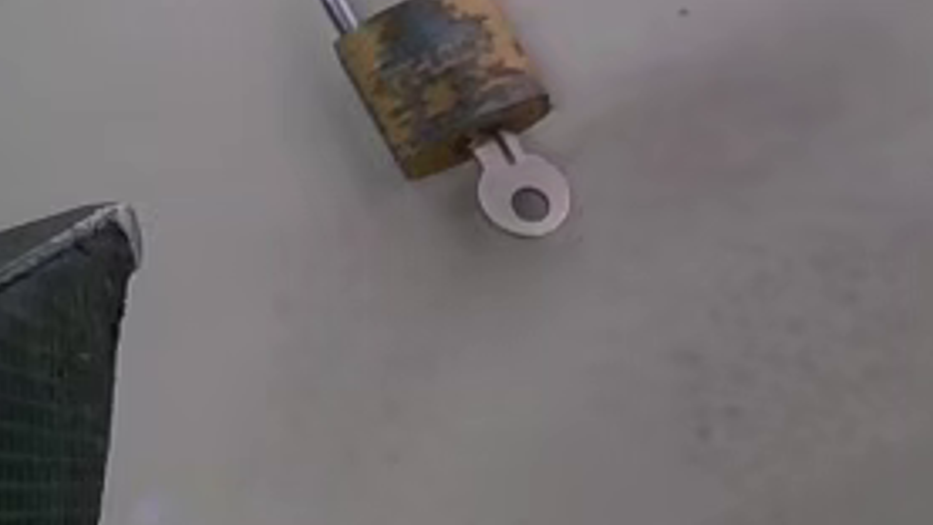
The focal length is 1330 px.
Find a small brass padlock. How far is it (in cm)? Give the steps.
Location: (449, 85)
Edge pixels: (378, 123), (520, 46)
Size in the image = √((520 - 378)² + (123 - 46)²) = 162 px
Actual size ≈ 2.3 cm
Depth = focal length · actual size / size in the image = 1330 · 2.3 / 162 = 18.9 cm
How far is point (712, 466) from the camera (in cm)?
16.8
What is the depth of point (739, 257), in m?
0.182
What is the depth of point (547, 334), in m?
0.180
